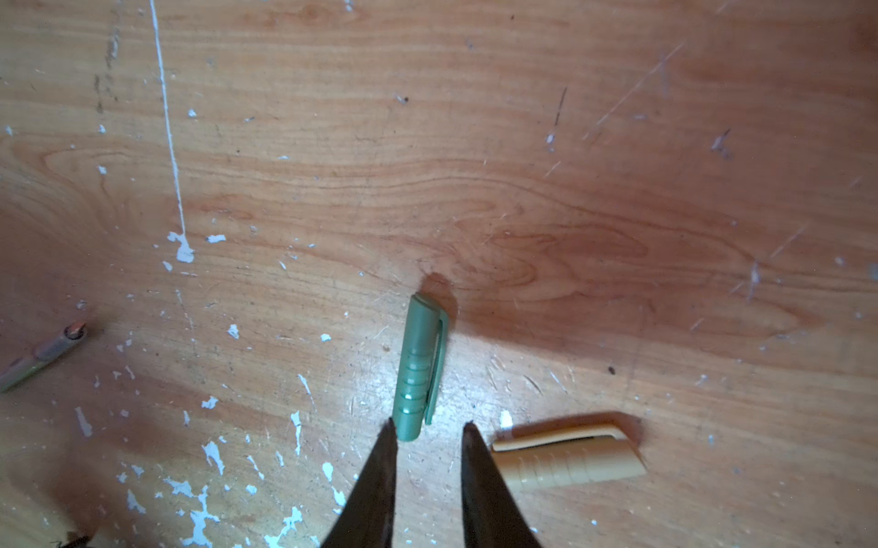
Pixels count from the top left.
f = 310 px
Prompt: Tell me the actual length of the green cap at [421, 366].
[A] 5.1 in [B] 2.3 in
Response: [B] 2.3 in

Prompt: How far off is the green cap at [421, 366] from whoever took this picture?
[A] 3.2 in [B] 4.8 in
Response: [B] 4.8 in

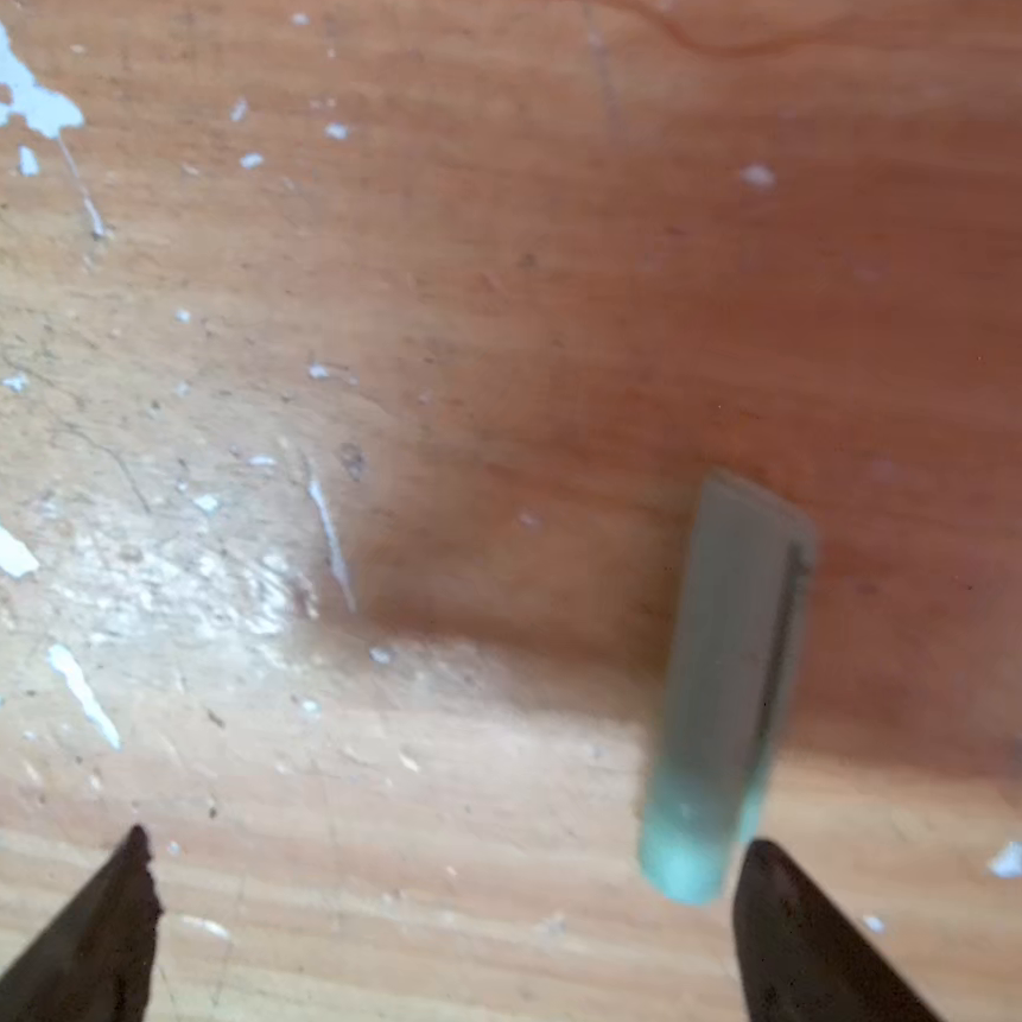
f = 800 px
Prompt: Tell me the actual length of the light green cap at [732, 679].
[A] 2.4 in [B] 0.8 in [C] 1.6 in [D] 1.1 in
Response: [A] 2.4 in

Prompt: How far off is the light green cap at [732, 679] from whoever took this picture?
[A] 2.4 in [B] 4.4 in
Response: [B] 4.4 in

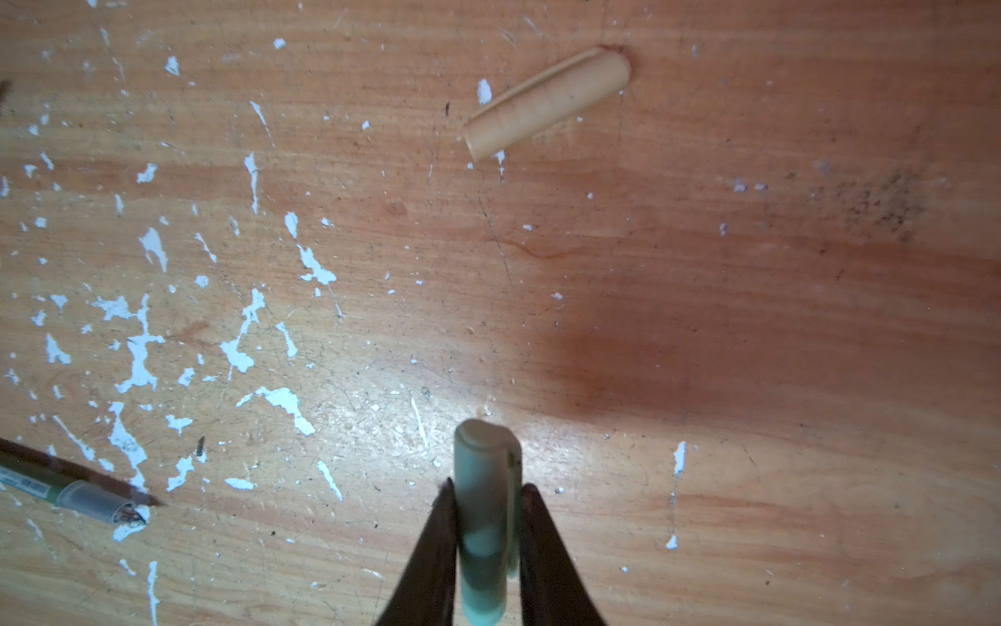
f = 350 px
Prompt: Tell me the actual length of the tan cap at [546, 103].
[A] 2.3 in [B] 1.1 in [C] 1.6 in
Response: [A] 2.3 in

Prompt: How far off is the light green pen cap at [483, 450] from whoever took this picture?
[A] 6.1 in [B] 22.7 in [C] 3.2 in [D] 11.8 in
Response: [C] 3.2 in

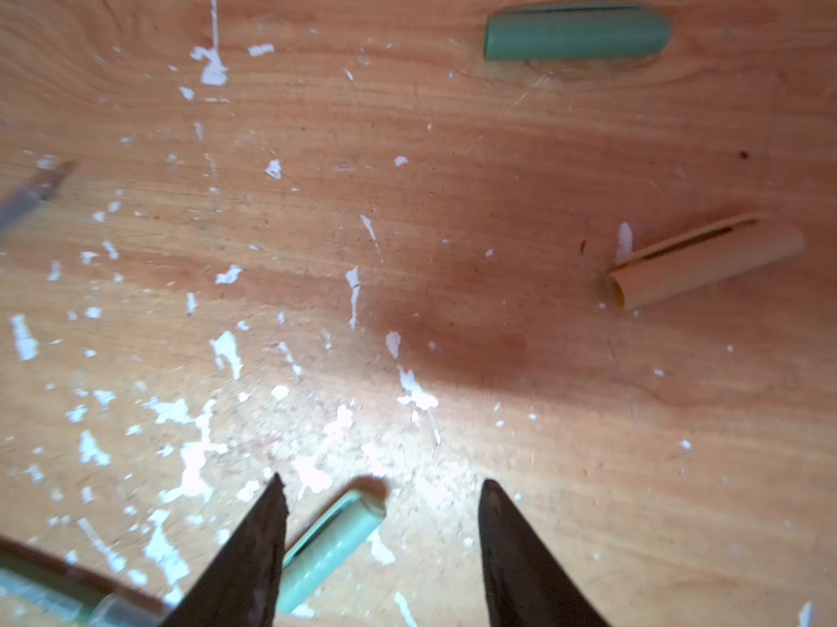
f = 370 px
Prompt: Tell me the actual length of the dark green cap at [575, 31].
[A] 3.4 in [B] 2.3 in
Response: [B] 2.3 in

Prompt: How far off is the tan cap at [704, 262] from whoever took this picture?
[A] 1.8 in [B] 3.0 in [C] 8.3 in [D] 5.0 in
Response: [D] 5.0 in

